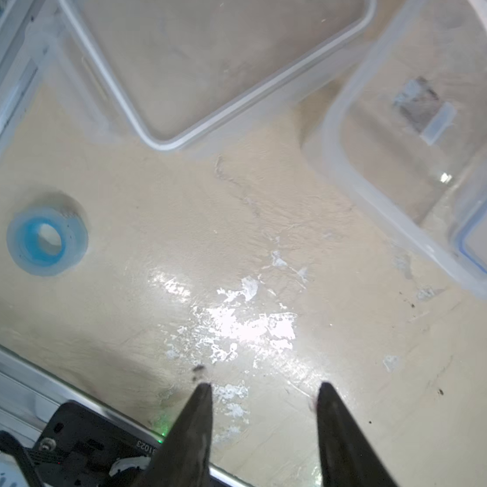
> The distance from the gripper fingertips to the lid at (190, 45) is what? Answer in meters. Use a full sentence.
Measured from the fingertips, the lid at (190, 45) is 0.234 m away.
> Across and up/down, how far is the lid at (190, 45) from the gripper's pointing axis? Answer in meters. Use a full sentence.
The sideways and vertical offset from the gripper's axis to the lid at (190, 45) is 0.058 m to the left and 0.105 m up.
